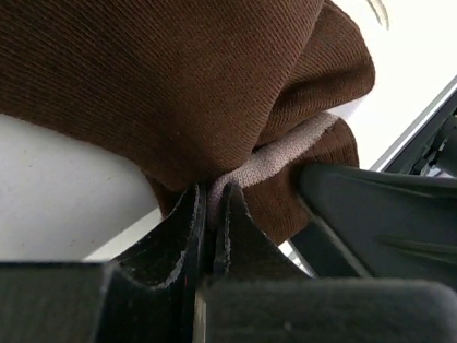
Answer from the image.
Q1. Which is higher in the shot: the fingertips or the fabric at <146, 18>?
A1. The fabric at <146, 18>

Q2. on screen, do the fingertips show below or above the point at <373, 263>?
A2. Above

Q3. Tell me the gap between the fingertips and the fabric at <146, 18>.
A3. About 7.4 centimeters

